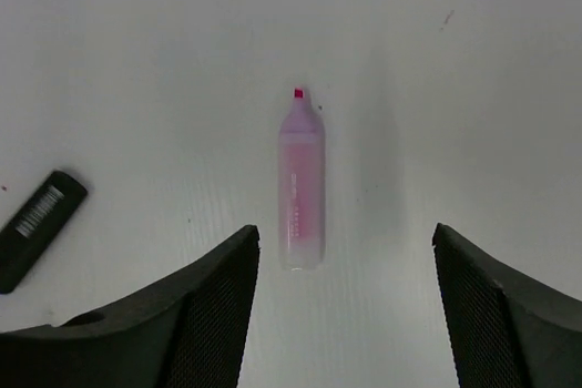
The sideways correction needed to align the end effector with the pink highlighter is 2.6 centimetres to the left.
Along the tool axis, the pink highlighter sits beyond the tool tip by 8.3 centimetres.
